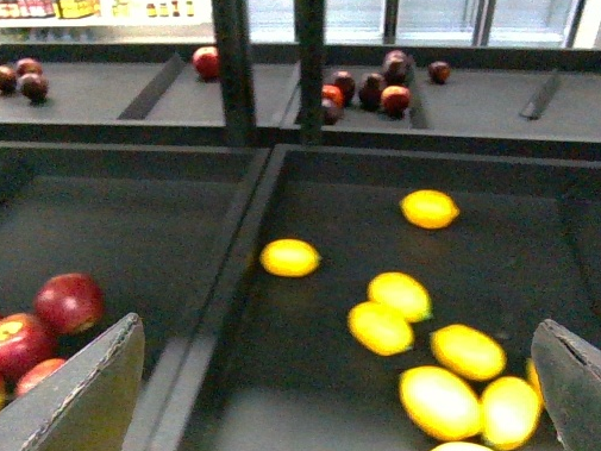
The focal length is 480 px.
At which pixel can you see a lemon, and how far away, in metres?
(289, 256), 0.709 metres

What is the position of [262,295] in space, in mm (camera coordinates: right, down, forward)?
(-55, 102, 688)

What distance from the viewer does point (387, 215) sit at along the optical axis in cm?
85.3

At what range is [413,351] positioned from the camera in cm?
59.7

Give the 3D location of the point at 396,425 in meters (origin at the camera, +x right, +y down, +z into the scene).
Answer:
(0.105, 0.219, 0.515)

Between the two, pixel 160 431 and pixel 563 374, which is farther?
pixel 160 431

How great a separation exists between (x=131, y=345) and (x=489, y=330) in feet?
1.991

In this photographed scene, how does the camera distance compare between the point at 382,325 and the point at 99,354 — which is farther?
the point at 382,325

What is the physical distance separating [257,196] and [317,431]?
15.73 inches

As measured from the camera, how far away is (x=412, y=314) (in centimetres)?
62.0

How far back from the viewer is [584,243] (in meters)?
0.730

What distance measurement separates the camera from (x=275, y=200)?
0.854m

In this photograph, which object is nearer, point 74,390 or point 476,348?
point 74,390

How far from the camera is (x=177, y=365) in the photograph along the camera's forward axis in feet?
1.626

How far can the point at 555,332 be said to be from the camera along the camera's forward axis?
0.307 feet

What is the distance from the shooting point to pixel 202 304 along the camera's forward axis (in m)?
0.572

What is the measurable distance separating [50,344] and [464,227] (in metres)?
0.656

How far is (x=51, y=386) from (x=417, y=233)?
30.44 inches
